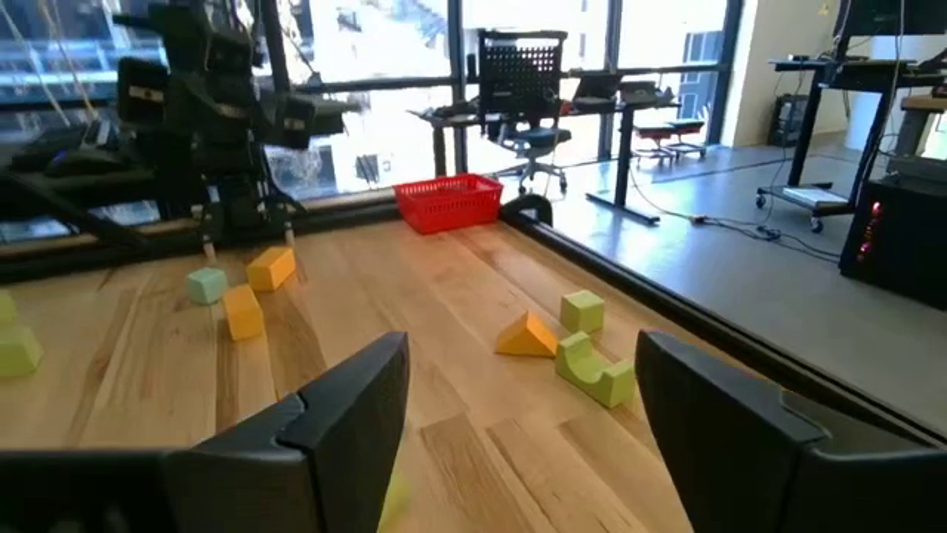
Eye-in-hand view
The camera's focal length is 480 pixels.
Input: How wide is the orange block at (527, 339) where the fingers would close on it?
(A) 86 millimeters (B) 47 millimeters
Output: B
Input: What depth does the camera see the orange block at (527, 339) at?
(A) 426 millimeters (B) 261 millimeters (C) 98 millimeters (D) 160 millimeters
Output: A
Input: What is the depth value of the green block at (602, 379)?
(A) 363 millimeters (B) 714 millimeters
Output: A
